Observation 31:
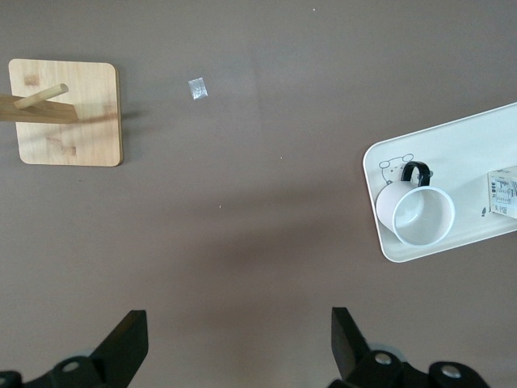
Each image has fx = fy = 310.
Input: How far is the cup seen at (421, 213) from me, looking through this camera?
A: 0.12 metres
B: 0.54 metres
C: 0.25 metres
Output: B
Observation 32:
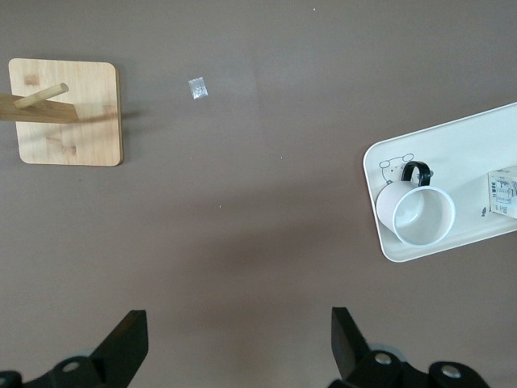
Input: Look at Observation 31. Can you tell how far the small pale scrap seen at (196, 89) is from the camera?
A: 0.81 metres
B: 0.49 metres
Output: B
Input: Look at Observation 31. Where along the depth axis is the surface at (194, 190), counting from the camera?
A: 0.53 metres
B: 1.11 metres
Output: A
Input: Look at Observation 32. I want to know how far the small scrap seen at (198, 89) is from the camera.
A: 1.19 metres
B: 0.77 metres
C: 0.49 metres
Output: C
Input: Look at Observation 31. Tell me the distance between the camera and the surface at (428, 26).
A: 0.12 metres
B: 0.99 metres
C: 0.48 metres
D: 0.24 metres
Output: C
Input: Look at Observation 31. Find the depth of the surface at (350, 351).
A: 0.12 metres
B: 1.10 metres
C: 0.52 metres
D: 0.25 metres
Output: A
